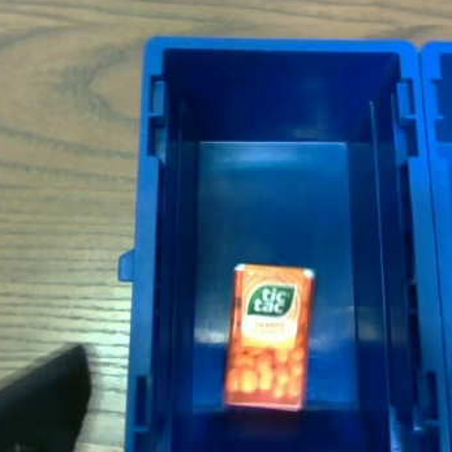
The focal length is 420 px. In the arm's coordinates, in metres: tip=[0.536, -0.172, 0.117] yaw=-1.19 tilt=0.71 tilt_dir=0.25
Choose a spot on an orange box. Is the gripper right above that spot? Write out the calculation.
Orange box: at (280, 317)
Where the gripper would land: (258, 351)
Gap right in the picture ≈ 0.009 m
Gap up in the picture ≈ 0.014 m
Picture right, in the arm's axes = (cos(yaw), sin(yaw)) = (cos(-1.19), sin(-1.19)) = (0.372, -0.928)
Picture up, in the arm's axes = (-sin(yaw), cos(yaw)) = (0.928, 0.372)
Move = gap right × picture right + gap up × picture up = 0.009 × (0.372, -0.928) + 0.014 × (0.928, 0.372) = (0.016, -0.003) m
Goal = tip + move = (0.536, -0.172) + (0.016, -0.003) = (0.552, -0.175) m
Distance to move = √(0.016² + (-0.003)²) = 0.016 m
Lined up (within 0.02 m)? 0.016 < 0.02, so yes
